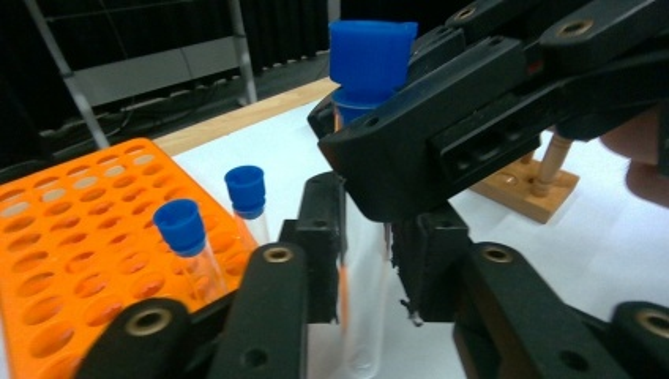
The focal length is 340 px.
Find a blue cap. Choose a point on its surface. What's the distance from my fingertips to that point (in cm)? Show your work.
Where the fingertips would meet: pixel (363, 212), depth ~ 11.4 cm
Blue cap: pixel (177, 220), depth ~ 12.9 cm
Forward = object depth - fingertip depth = 12.9 - 11.4 = 1.5 cm
Right of the fingertips ~ -6.9 cm
Down from the fingertips ~ 0.4 cm
Total distance = sqrt(forward**2 + right**2 + down**2) = sqrt(1.5**2 + (-6.9)**2 + 0.4**2) = 7.1 cm
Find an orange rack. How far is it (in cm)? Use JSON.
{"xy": [89, 258], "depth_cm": 20.6}
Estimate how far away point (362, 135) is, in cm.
6.4
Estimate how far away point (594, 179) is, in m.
0.33
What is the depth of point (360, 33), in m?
0.07
